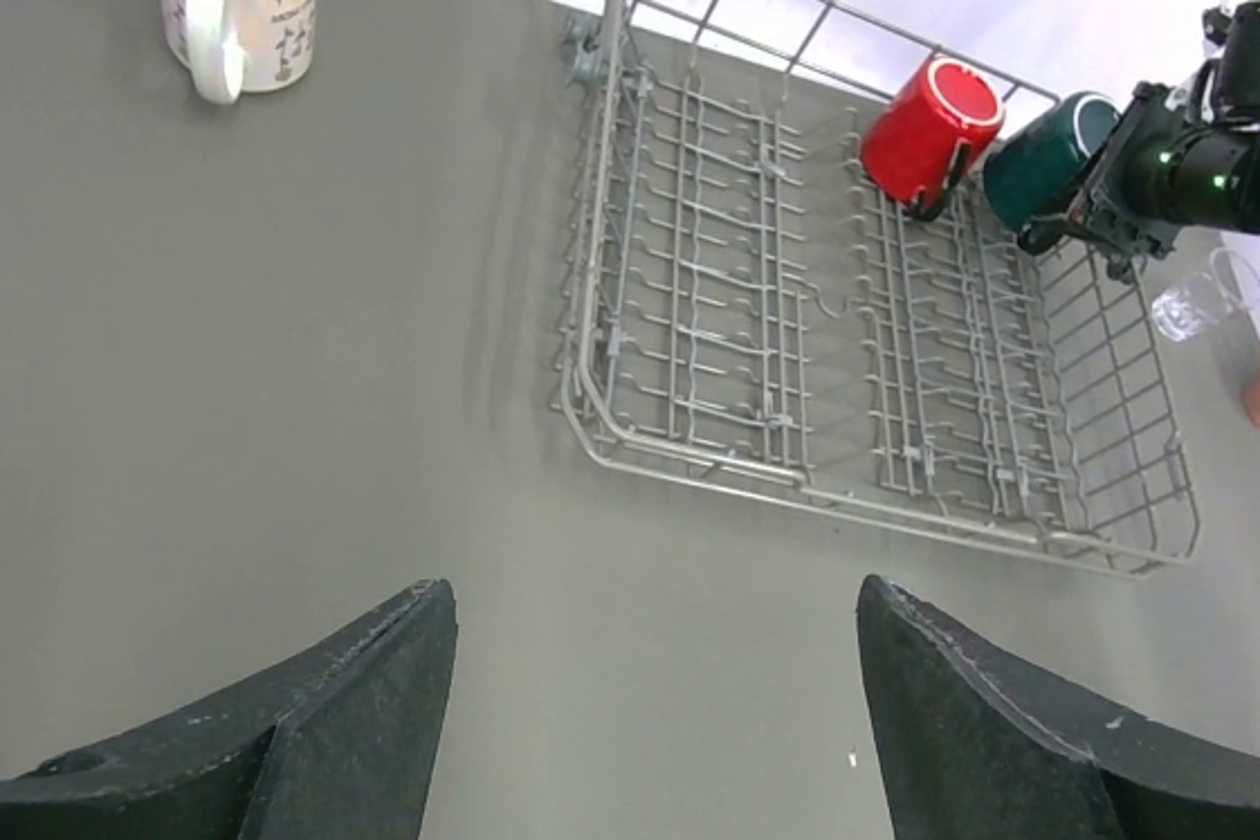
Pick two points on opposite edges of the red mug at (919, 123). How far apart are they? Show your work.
Real span ≈ 8.2 cm
Opposite edges: (891, 101), (971, 164)
Span in the image = √((971 − 891)² + (164 − 101)²) = 102 px
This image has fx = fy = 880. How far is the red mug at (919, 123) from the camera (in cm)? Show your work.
Depth = focal length × real span ÷ span in the image = 880 × 8.2 ÷ 102 = 70.7 cm
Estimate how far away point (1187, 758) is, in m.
0.07
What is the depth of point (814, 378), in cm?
64.0
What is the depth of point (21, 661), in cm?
40.1
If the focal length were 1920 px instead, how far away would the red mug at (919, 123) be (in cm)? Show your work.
Depth = focal length × real span ÷ span in the image = 1920 × 8.2 ÷ 102 = 154.4 cm
